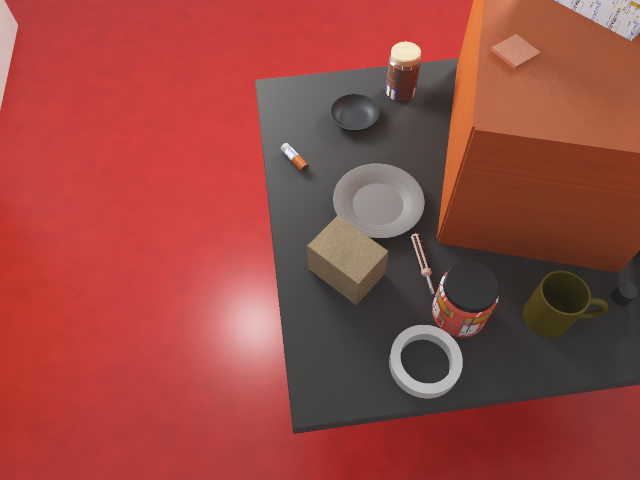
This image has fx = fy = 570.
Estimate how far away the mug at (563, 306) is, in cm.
85.9
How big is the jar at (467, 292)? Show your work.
Actual size ~ 11.9 cm
Opposite edges: (445, 331), (484, 265)
Apparent size = sqrt((484 - 445)**2 + (331 - 265)**2) = 77 px
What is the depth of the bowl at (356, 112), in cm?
110.5
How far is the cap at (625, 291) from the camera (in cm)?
84.4
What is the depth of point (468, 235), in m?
0.928
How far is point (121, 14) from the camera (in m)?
2.239
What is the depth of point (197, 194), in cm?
178.3
